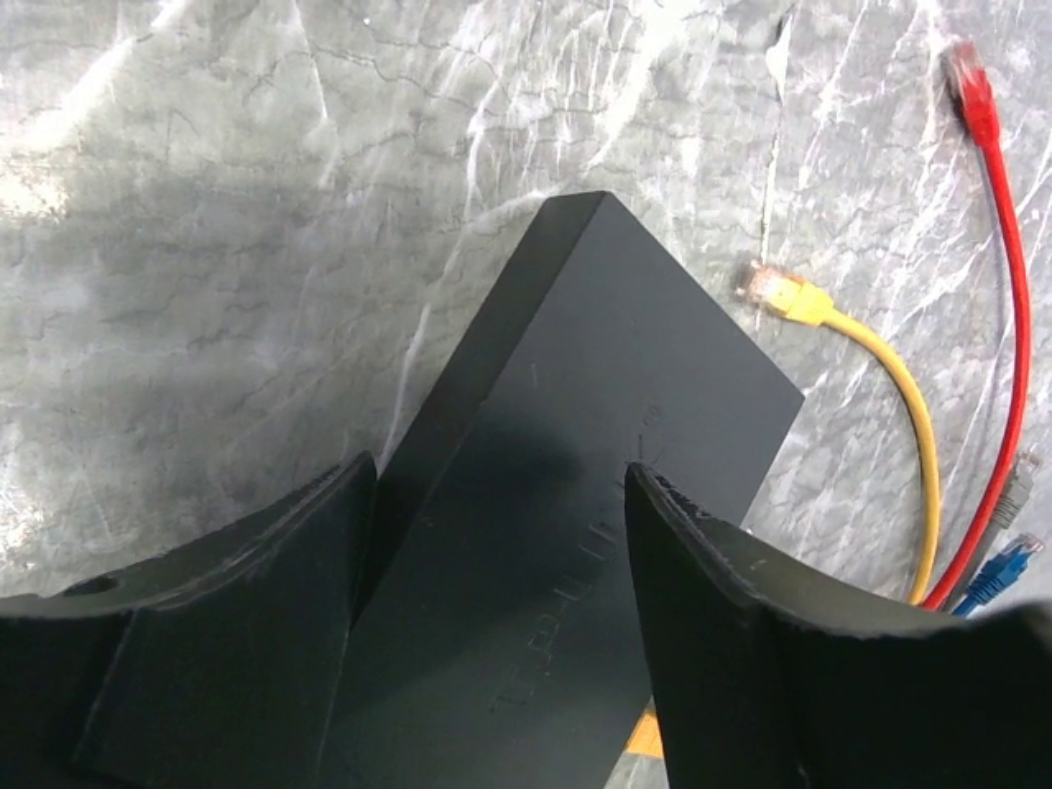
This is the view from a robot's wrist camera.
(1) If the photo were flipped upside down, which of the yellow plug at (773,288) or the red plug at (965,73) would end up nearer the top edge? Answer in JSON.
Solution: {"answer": "the yellow plug"}
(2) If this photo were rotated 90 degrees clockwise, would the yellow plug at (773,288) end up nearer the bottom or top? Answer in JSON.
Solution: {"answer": "bottom"}
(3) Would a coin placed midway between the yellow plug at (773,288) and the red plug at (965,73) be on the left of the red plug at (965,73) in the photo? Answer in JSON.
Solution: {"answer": "yes"}
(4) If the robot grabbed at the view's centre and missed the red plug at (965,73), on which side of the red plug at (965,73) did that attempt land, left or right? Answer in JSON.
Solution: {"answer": "left"}
